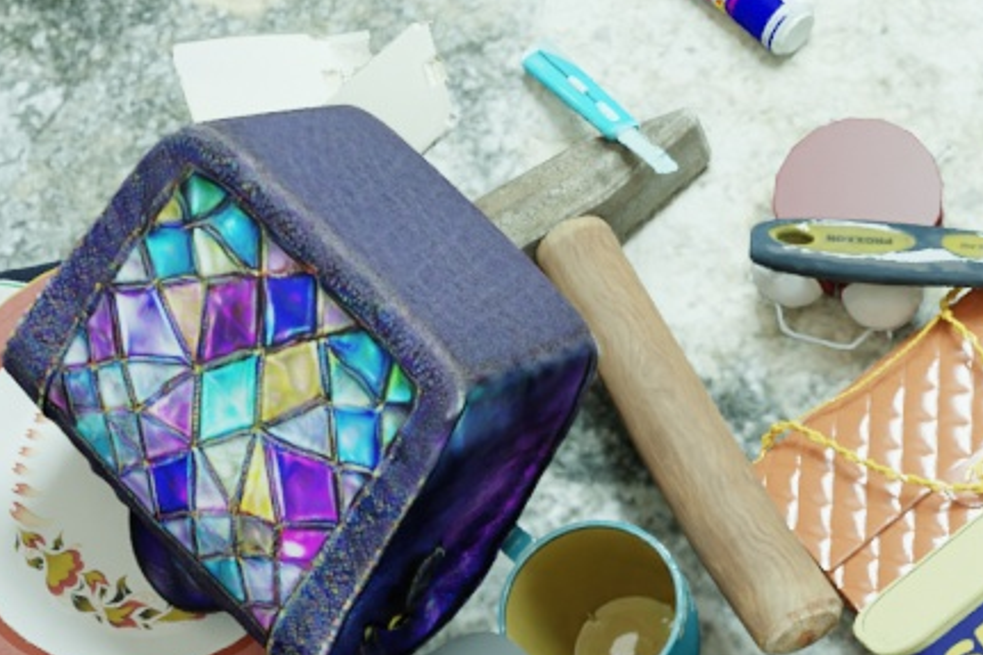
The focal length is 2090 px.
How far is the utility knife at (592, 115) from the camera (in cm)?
106.0
